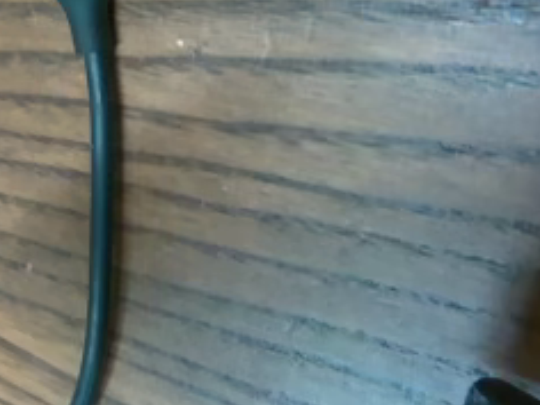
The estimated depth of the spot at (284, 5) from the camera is 11.1 centimetres.
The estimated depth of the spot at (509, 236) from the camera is 10.9 centimetres.
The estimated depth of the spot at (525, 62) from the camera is 10.2 centimetres.
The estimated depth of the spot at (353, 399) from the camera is 12.6 centimetres.
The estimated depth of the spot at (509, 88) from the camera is 10.4 centimetres.
